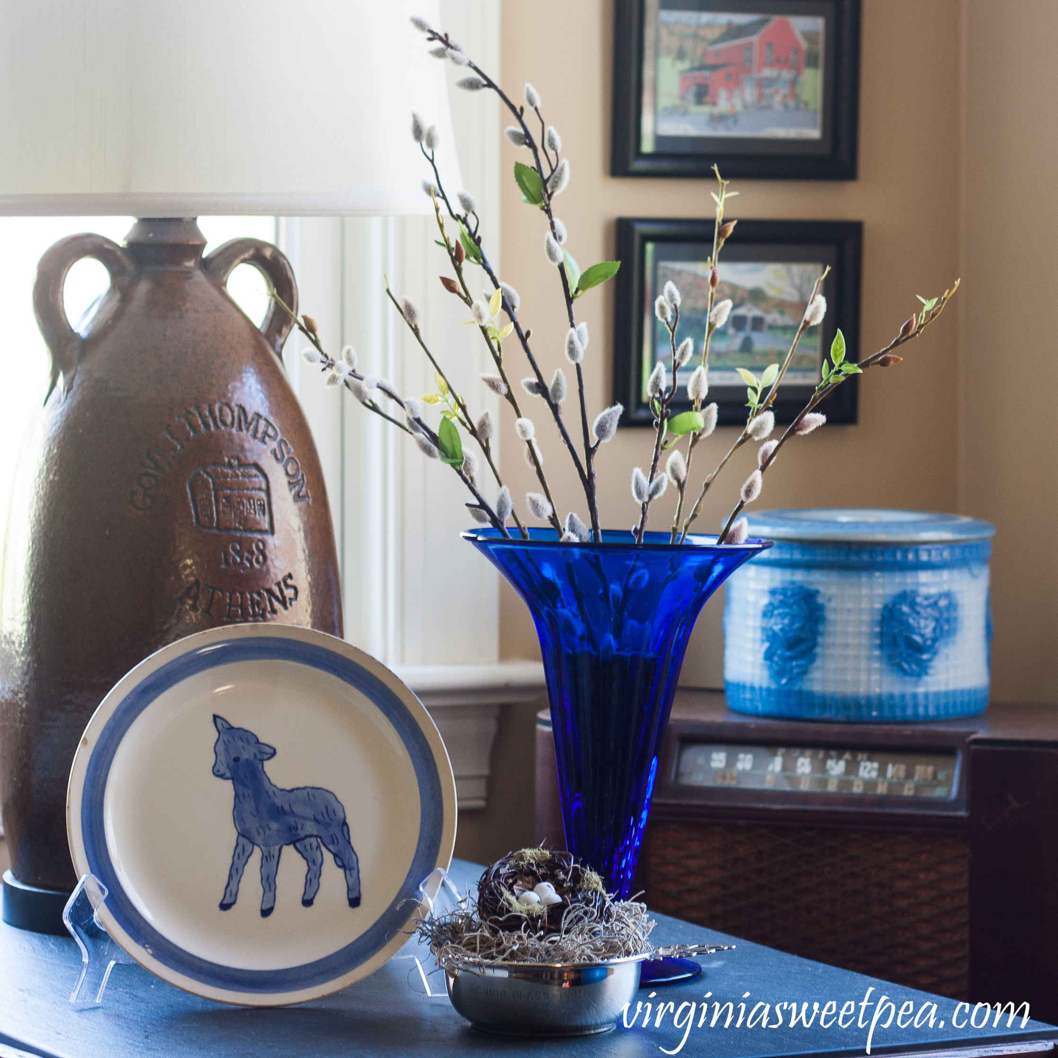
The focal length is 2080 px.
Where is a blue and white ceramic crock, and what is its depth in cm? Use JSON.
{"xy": [861, 617], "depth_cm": 154.7}
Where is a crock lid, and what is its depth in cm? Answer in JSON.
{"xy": [866, 526], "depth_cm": 155.3}
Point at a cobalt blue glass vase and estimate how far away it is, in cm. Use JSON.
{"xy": [612, 669], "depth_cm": 113.9}
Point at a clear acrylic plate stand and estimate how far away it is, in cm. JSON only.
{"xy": [113, 953], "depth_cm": 120.7}
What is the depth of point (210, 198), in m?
1.197
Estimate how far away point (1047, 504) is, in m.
1.737
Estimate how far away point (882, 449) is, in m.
1.870
